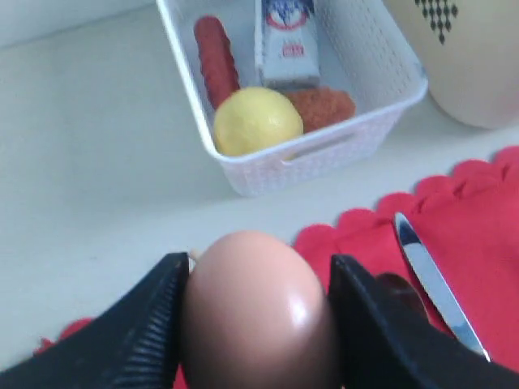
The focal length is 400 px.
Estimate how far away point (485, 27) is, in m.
0.252
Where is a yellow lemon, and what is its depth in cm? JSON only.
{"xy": [256, 119], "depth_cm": 27.0}
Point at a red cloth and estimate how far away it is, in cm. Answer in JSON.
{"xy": [464, 214], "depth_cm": 30.5}
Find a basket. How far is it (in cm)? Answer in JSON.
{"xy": [368, 60], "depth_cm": 30.9}
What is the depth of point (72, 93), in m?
0.368
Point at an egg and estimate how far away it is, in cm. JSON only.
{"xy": [260, 331], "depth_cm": 7.9}
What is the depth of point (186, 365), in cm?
6.4
